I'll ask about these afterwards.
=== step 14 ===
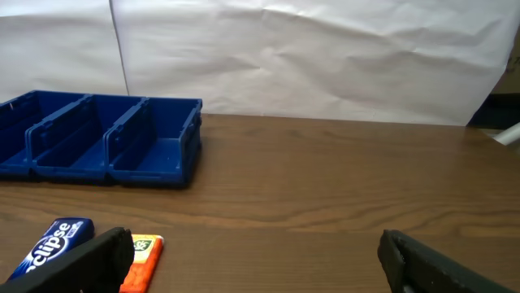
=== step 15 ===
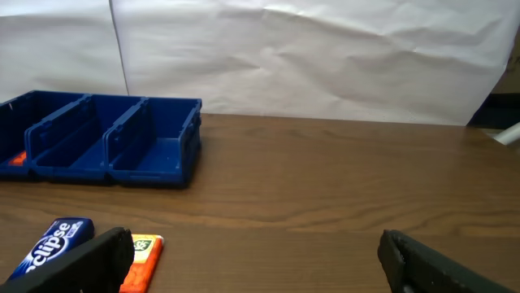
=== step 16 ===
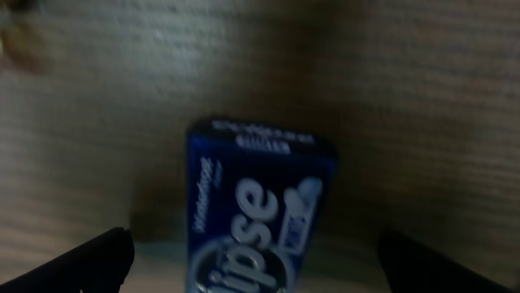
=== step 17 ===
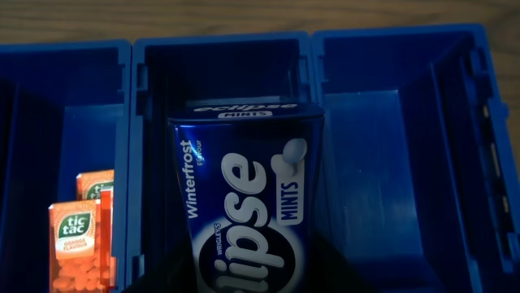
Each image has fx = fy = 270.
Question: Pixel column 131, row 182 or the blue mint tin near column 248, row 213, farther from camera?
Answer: pixel column 131, row 182

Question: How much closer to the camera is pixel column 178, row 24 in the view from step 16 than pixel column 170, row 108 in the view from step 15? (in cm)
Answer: 38.8

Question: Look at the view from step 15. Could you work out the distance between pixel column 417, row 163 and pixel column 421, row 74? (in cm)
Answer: 20.4

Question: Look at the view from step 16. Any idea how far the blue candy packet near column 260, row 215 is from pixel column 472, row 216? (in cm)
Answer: 7.5

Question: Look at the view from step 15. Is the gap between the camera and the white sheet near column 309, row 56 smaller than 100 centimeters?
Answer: yep

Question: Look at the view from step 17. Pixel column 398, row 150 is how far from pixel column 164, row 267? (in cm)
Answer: 20.9

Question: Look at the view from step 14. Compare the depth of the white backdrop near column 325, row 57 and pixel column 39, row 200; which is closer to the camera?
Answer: pixel column 39, row 200

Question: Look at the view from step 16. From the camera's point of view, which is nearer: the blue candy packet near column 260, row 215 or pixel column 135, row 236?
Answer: blue candy packet near column 260, row 215

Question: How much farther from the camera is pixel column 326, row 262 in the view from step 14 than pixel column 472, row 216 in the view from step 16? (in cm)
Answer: 19.4

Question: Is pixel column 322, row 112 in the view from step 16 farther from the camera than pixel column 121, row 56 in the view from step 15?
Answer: nope

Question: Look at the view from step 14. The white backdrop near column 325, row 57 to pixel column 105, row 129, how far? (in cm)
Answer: 44.0

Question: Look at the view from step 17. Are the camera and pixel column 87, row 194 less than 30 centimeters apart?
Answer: yep

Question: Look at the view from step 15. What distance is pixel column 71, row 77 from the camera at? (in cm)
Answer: 55.8

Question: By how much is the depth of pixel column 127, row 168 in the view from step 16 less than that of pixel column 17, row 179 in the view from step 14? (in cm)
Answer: 28.1

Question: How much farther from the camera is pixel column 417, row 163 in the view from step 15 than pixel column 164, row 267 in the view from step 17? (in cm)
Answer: 40.7

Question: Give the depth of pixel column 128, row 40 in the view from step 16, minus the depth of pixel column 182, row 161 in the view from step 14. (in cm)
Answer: -27.4

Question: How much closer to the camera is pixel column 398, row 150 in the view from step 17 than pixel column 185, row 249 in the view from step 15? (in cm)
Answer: 6.9

